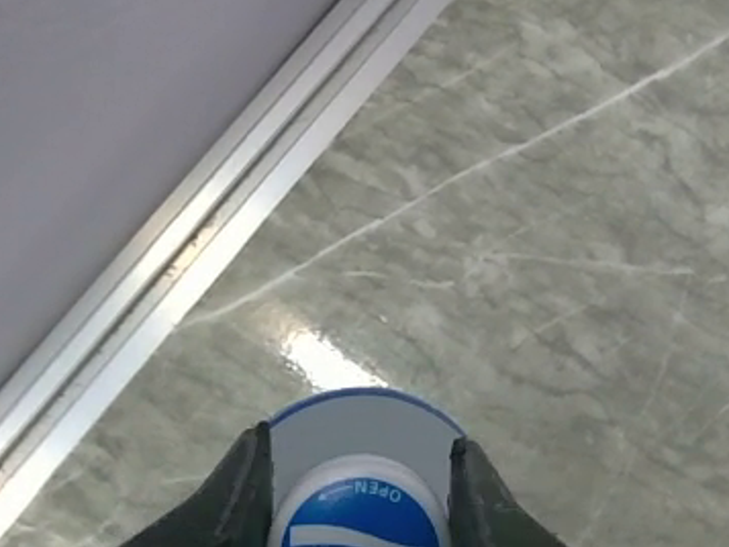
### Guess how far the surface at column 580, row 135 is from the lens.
about 35.8 centimetres

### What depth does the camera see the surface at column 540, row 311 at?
about 33.9 centimetres

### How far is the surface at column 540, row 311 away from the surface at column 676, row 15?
about 15.5 centimetres

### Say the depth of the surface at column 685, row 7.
about 37.4 centimetres

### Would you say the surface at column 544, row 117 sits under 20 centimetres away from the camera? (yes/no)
no

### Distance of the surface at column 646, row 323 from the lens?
about 33.8 centimetres

